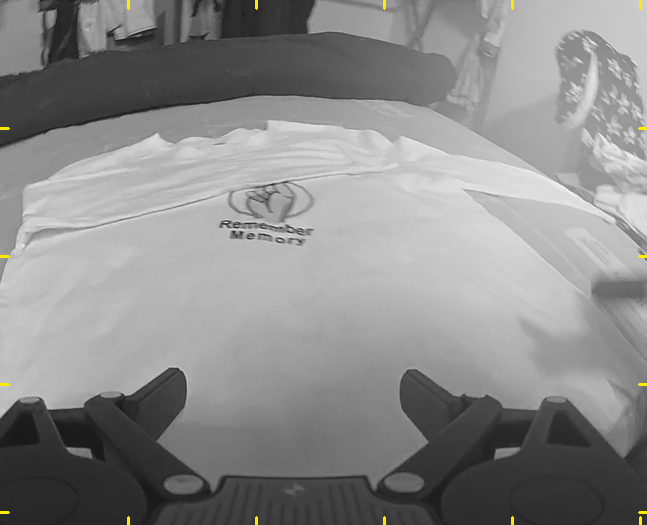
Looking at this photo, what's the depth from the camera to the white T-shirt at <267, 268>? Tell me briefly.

Depth: 263 mm.

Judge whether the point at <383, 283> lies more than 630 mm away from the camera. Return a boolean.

false

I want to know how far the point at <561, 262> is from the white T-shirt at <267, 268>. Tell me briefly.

Close to 307 mm.

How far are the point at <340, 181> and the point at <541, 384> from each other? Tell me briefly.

That's roughly 272 mm.

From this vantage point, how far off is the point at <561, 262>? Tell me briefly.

The point at <561, 262> sits about 348 mm away.

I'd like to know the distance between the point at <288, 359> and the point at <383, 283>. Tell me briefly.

The distance is about 97 mm.

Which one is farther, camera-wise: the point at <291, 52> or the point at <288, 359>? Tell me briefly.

Probably the point at <291, 52>.

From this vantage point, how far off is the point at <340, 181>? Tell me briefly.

Maybe 389 mm.

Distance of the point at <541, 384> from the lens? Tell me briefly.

It's roughly 211 mm from the lens.

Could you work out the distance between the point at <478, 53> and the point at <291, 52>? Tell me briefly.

Around 1571 mm.

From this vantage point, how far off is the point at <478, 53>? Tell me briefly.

Roughly 1763 mm from the viewpoint.

